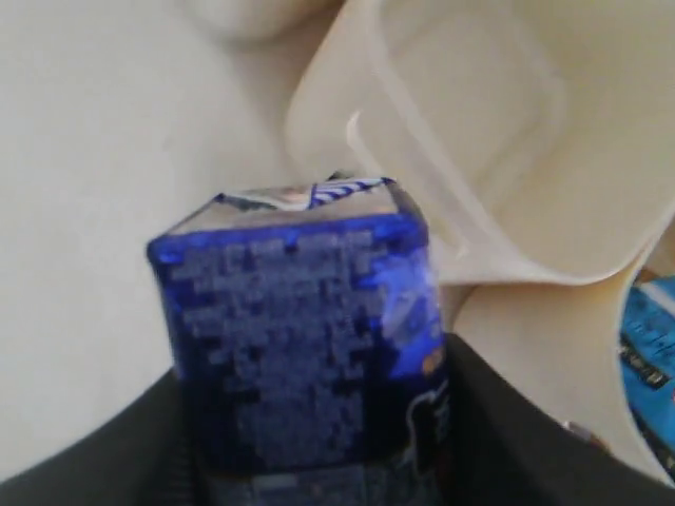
Distance from the surface at (x=250, y=182) to the surface at (x=123, y=300)? No need to be exact. Write numbers in words.
=> One hundred three millimetres
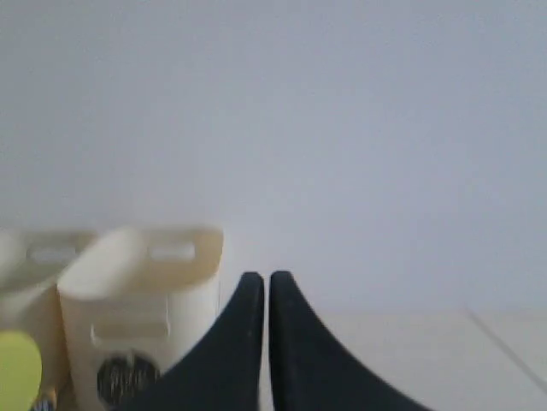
Distance from the surface at (x=513, y=207) to the surface at (x=166, y=255)? No need to be exact. Write numbers in words.
=> Five hundred sixty-five millimetres
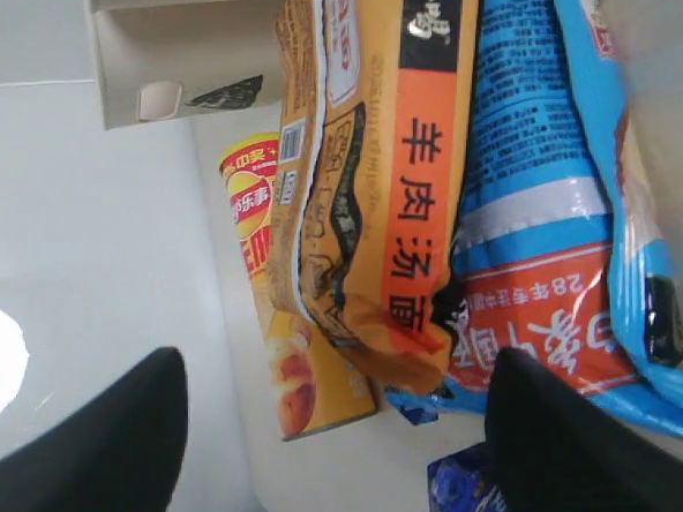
Distance from the surface at (x=60, y=486) to the surface at (x=584, y=167)? No need to be exact. Write numbers in words.
=> One hundred thirty-five millimetres
